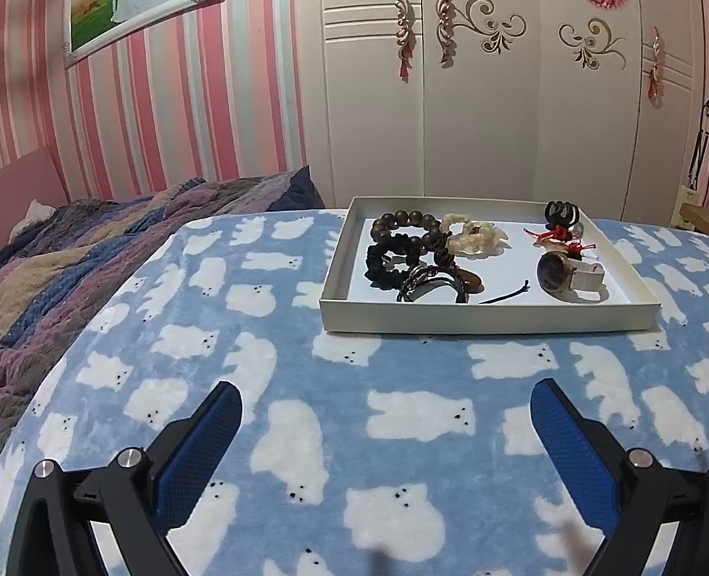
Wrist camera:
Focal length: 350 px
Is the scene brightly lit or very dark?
Brightly lit

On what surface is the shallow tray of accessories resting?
The tray is resting on a blue blanket with a white animal pattern.

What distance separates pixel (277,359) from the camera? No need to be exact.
Roughly 0.29 meters

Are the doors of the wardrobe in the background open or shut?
The wardrobe doors are shut.

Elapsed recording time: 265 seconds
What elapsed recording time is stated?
265 seconds

